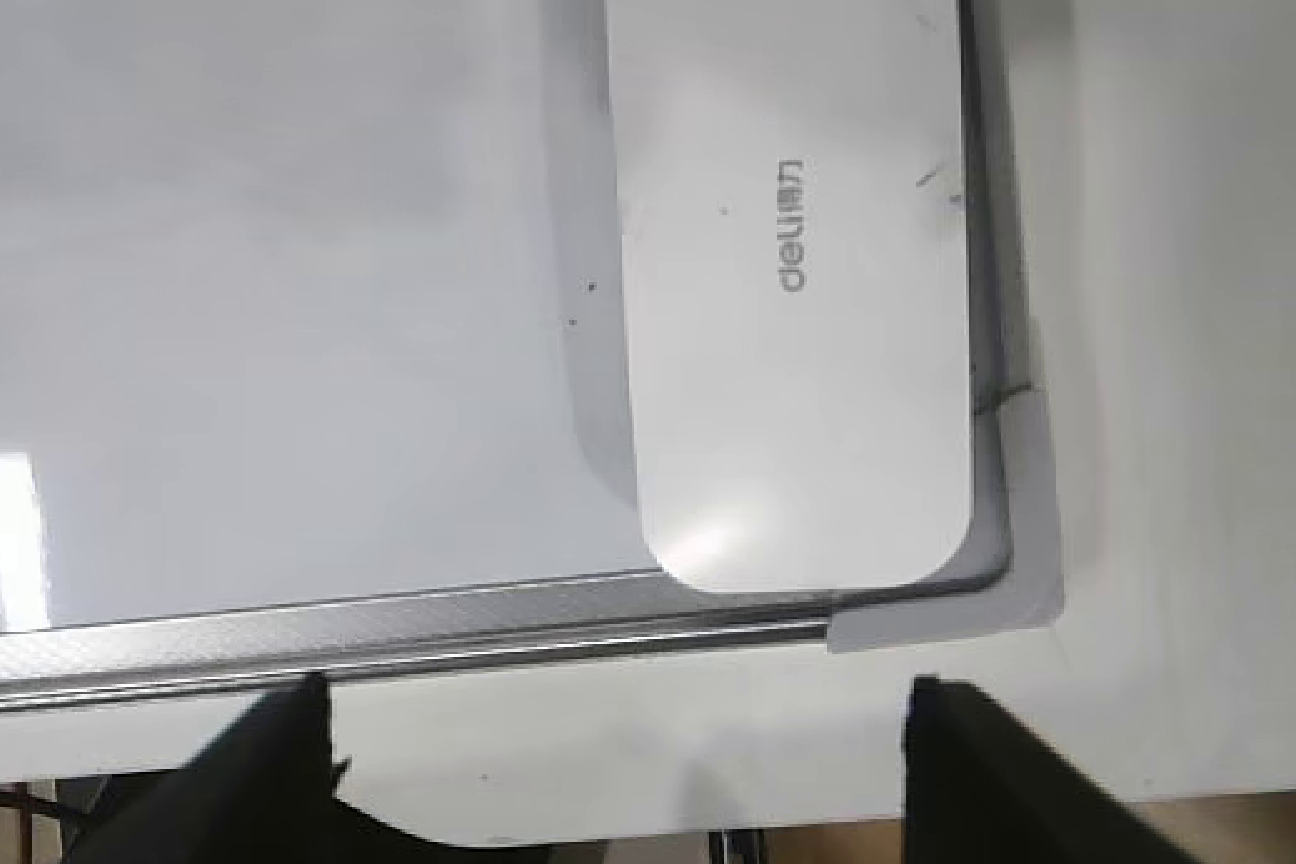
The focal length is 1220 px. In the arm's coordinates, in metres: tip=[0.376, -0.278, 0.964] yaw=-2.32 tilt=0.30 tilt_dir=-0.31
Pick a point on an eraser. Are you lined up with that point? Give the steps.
Eraser: pixel (797, 265)
Going straight down, the gripper lands at: (675, 552)
Gap right in the picture ≈ 0.021 m
Gap up in the picture ≈ 0.052 m
Picture right, in the arm's axes = (cos(yaw), sin(yaw)) = (cos(-2.32), sin(-2.32)) = (-0.681, -0.732)
Picture up, in the arm's axes = (-sin(yaw), cos(yaw)) = (0.732, -0.681)
Move = gap right * picture right + gap up * picture up = 0.021 * (-0.681, -0.732) + 0.052 * (0.732, -0.681) = (0.024, -0.051) m
Target = tip + move = (0.376, -0.278) + (0.024, -0.051) = (0.400, -0.329) m
Length of the move = sqrt(0.024^2 + (-0.051)^2) = 0.056 m
Lined up (within 0.02 m)? 0.056 >= 0.02, so no
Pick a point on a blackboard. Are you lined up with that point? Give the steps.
Blackboard: pixel (196, 255)
Going straight down, the gripper lands at: (675, 552)
Gap right in the picture ≈ -0.104 m
Gap up in the picture ≈ 0.056 m
Picture right, in the arm's axes = (cos(yaw), sin(yaw)) = (cos(-2.32), sin(-2.32)) = (-0.681, -0.732)
Picture up, in the arm's axes = (-sin(yaw), cos(yaw)) = (0.732, -0.681)
Move = gap right * picture right + gap up * picture up = -0.104 * (-0.681, -0.732) + 0.056 * (0.732, -0.681) = (0.112, 0.038) m
Target = tip + move = (0.376, -0.278) + (0.112, 0.038) = (0.488, -0.240) m
Length of the move = sqrt(0.112^2 + 0.038^2) = 0.118 m
Lined up (within 0.02 m)? 0.118 >= 0.02, so no
